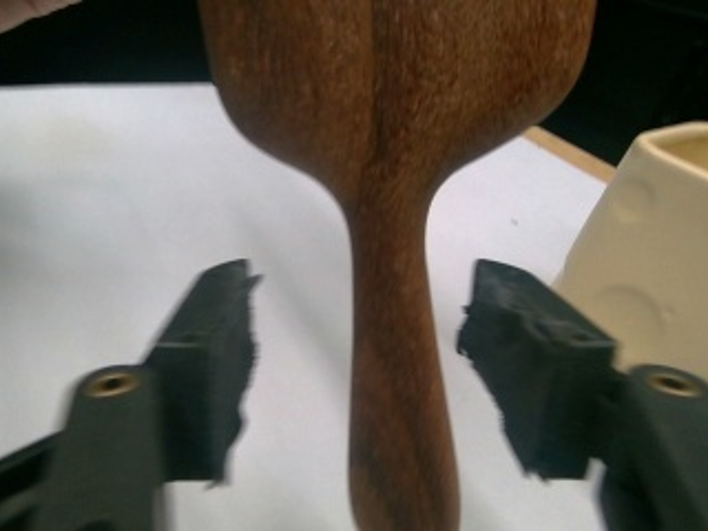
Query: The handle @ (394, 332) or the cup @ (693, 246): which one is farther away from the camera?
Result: The cup is the farther one.
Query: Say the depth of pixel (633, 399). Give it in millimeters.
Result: Approximately 66 millimeters.
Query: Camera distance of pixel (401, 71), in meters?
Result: 0.087 meters or so.
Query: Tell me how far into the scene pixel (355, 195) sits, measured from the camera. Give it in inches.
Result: Roughly 3.7 inches from the viewpoint.
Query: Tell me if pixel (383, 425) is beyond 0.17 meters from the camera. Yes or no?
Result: No.
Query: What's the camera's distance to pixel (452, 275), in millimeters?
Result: Around 294 millimeters.
